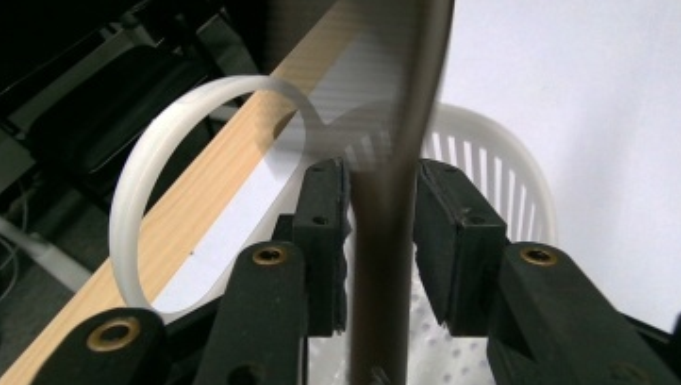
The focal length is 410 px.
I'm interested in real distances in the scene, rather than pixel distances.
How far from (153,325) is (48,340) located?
1.002ft

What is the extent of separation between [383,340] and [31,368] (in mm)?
301

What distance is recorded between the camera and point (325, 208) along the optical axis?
0.09 m

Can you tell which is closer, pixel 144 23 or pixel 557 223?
pixel 557 223

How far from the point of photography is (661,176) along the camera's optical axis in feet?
0.67

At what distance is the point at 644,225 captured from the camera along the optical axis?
0.627ft

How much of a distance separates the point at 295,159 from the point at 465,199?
0.22m

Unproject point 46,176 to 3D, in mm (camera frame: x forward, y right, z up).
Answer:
(1616, -1143, 62)

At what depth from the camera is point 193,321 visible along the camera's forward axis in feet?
0.23

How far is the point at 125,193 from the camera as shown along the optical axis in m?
0.10

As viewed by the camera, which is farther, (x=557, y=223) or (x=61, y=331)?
(x=61, y=331)

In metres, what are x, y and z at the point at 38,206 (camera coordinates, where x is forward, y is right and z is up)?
(1.590, -1.154, -0.055)

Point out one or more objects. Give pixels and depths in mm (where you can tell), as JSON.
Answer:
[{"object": "utensil", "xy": [397, 110], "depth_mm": 100}, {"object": "basket", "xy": [504, 163]}, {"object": "thin white hoop", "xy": [134, 202]}]

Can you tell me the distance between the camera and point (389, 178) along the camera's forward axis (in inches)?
3.89

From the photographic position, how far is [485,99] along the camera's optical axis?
0.918ft

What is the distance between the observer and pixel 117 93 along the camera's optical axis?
995mm

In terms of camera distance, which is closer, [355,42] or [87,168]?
[355,42]

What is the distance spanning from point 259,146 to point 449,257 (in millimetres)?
263
